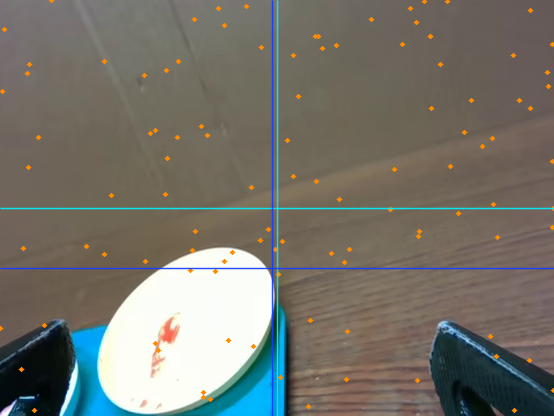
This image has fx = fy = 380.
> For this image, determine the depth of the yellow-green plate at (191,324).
Looks like 37.9 cm.
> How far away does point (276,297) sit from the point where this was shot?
Looks like 39.8 cm.
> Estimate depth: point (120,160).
It's roughly 65.0 cm from the lens.
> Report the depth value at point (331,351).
I'd say 31.4 cm.
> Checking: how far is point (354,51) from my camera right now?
It's 54.2 cm away.
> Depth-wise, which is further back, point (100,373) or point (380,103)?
Point (380,103), I'd say.
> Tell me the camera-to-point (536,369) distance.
That's 7.3 cm.
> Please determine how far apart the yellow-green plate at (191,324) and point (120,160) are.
Looks like 39.0 cm.
